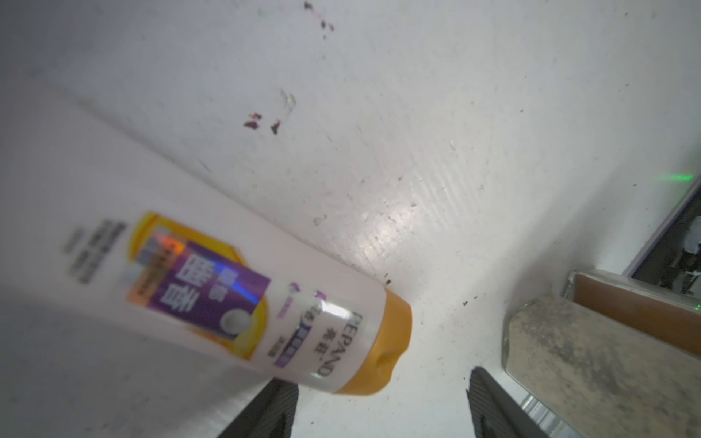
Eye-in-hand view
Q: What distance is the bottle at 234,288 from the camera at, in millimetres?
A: 63
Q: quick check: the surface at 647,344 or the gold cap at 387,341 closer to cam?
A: gold cap at 387,341
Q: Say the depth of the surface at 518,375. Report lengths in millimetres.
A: 153
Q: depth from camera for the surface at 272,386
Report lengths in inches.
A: 3.1
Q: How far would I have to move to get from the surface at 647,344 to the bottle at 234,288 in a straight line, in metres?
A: 0.180
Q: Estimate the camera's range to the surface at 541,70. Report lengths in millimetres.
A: 120
